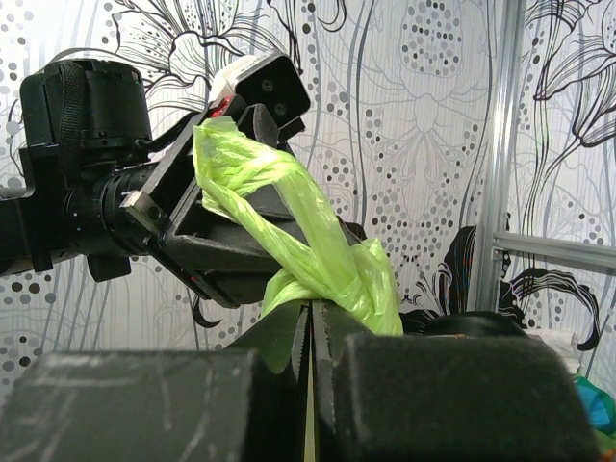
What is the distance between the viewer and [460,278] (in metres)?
0.836

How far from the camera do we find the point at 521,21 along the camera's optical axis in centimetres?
75.2

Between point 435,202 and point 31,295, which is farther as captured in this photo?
point 435,202

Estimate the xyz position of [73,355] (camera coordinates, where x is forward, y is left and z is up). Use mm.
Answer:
(35, 22, -11)

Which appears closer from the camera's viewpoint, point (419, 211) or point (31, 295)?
point (31, 295)

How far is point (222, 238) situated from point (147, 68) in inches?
20.58

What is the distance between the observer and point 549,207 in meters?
0.697

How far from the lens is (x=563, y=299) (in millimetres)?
671

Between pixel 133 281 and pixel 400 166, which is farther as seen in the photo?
pixel 400 166

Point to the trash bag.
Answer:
(289,221)

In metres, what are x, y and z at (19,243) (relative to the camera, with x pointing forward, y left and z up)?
(0.219, 0.172, -0.004)

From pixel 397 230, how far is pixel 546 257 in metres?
0.280

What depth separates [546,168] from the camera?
2.303 feet

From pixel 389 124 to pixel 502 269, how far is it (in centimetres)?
39.5

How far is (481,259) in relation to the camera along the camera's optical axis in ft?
2.708

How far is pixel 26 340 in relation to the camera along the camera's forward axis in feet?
1.894

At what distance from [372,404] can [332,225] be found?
10.2 centimetres

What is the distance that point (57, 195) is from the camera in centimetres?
23.2
